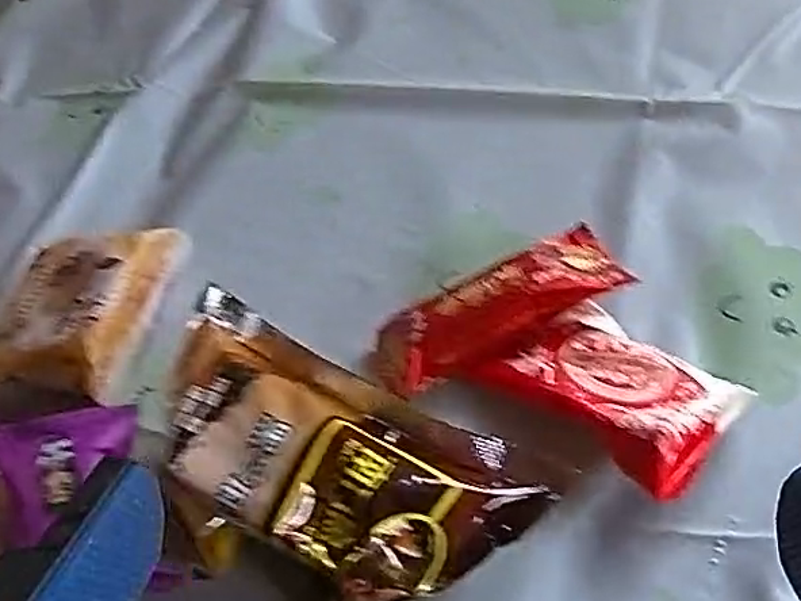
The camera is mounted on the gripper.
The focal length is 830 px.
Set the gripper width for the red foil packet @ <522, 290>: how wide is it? Roughly 2.5 centimetres.
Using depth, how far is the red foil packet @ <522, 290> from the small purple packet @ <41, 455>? 15.4 centimetres
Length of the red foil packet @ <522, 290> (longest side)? Around 7.9 centimetres, longest side.
